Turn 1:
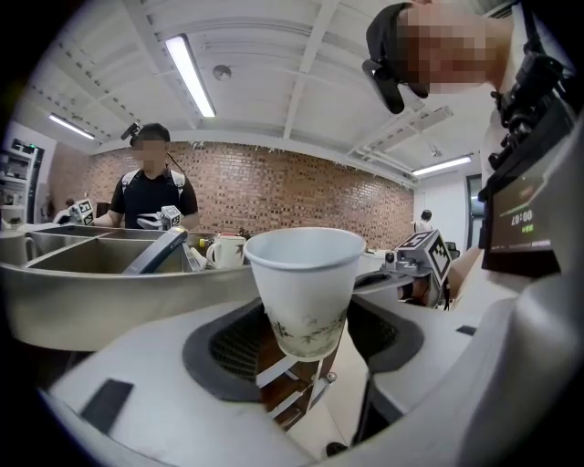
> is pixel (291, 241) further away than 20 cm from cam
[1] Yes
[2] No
[2] No
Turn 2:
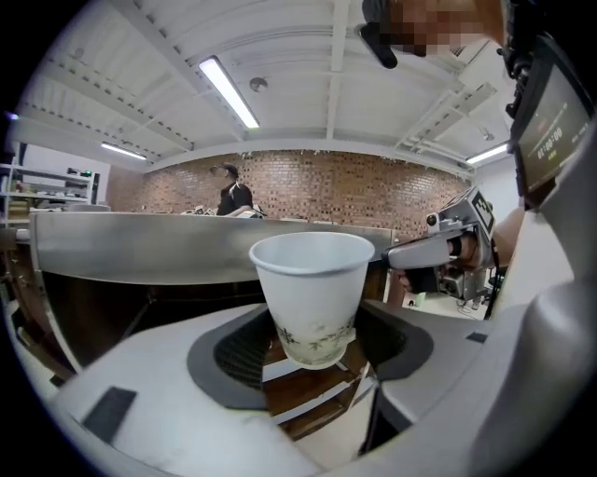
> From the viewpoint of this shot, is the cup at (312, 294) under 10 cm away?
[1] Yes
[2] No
[1] Yes
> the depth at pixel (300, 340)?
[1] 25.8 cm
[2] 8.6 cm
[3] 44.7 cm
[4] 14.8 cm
[2] 8.6 cm
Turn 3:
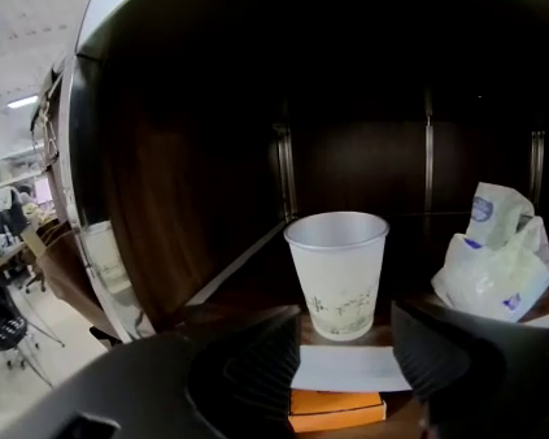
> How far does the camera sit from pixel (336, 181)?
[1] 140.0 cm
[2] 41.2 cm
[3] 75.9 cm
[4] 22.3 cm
[2] 41.2 cm
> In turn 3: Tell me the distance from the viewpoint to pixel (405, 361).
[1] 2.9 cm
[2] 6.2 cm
[2] 6.2 cm
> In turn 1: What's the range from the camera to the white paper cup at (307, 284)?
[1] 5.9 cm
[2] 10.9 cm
[1] 5.9 cm
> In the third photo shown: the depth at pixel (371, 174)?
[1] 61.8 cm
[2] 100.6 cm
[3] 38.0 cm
[3] 38.0 cm
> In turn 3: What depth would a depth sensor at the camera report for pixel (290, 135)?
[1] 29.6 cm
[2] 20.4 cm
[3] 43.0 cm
[3] 43.0 cm
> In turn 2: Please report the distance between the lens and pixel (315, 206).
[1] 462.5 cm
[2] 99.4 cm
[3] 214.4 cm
[3] 214.4 cm
